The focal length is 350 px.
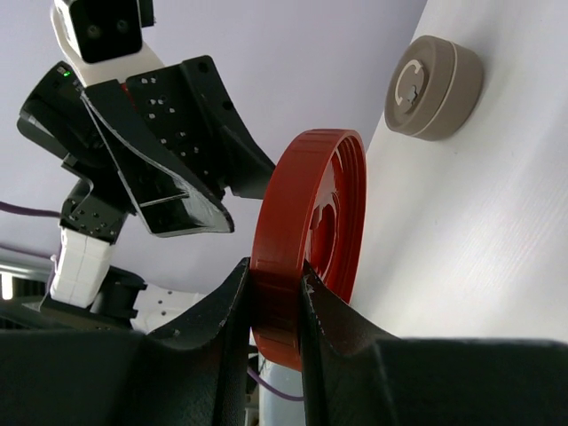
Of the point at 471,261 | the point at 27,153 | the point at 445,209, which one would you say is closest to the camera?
the point at 471,261

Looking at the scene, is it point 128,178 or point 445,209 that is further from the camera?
point 445,209

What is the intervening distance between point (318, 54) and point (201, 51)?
0.721 feet

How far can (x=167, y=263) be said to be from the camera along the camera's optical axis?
87.1 cm

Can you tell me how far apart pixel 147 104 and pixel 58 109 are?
91mm

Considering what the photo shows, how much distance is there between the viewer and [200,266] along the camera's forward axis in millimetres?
880

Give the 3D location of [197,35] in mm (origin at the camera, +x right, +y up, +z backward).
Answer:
(-159, 332, -636)

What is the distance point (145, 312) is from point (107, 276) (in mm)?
78

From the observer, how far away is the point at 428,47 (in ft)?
1.297

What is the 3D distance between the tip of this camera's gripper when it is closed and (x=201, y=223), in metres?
0.071

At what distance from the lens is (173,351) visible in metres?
0.038

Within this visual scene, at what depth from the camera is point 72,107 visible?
267 millimetres

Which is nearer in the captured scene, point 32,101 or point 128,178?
point 128,178

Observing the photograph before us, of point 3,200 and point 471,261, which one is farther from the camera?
point 3,200

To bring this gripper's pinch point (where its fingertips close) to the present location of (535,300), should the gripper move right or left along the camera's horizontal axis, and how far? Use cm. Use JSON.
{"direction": "right", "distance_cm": 20.1}

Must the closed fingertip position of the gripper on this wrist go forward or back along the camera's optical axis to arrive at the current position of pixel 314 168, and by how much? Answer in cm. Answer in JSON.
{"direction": "back", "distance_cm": 1.8}

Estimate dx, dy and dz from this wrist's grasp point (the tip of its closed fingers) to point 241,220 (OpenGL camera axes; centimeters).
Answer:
(-9.5, 0.9, -67.6)

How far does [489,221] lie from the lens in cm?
33.5

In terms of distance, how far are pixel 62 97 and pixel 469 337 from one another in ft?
1.336

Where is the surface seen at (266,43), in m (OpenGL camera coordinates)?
(-0.032, 0.322, -0.648)

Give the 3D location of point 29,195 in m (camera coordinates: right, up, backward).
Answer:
(-0.569, 0.045, -0.770)

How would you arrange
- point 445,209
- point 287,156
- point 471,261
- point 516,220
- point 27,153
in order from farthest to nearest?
1. point 27,153
2. point 445,209
3. point 471,261
4. point 516,220
5. point 287,156

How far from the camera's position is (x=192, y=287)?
0.912 meters

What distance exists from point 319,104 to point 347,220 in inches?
21.39

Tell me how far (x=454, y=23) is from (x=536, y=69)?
0.203m

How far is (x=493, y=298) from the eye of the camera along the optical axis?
31.0 cm

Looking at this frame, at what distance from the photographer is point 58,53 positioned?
0.635 m
